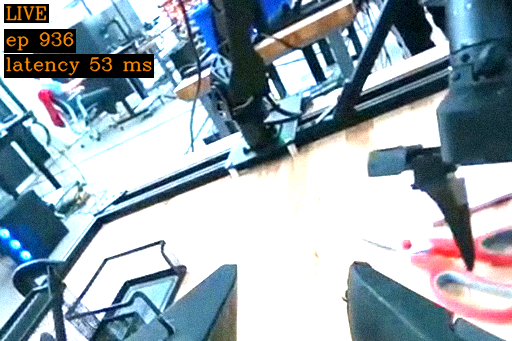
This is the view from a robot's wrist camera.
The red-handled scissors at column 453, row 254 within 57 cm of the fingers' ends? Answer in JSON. {"result": true}
